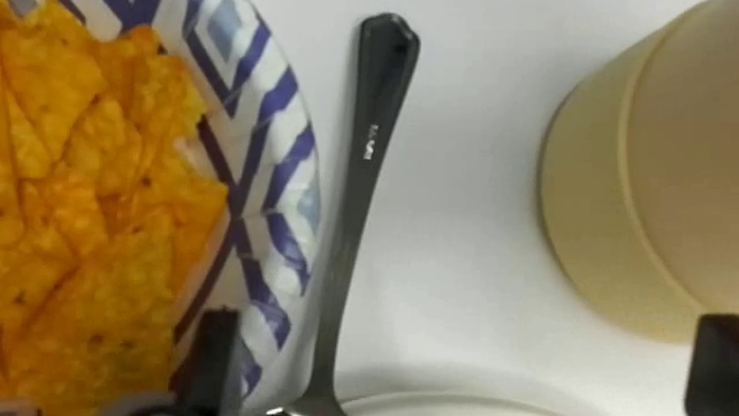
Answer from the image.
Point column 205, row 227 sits twenty-two centimetres from the camera.
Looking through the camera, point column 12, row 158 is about twenty centimetres away.
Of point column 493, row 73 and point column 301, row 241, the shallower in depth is point column 301, row 241.
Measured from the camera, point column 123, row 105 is twenty-one centimetres away.
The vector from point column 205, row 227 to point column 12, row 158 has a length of five centimetres.
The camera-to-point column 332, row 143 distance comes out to twenty-five centimetres.
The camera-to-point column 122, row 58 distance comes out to twenty-one centimetres.
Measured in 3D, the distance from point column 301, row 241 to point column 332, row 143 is six centimetres.
